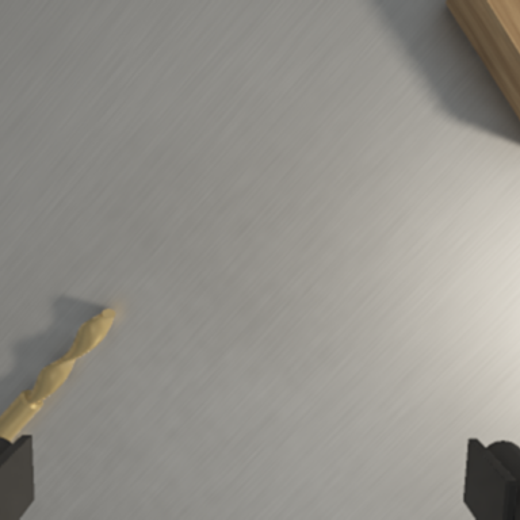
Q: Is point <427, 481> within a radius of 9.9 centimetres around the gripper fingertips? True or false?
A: False.
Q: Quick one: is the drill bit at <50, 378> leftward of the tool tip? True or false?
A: True.
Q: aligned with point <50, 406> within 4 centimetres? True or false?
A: False.
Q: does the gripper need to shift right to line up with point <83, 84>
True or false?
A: False.
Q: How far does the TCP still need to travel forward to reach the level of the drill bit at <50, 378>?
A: The drill bit at <50, 378>: 0.088 metres.
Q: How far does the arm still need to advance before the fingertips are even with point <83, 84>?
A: About 0.090 metres.
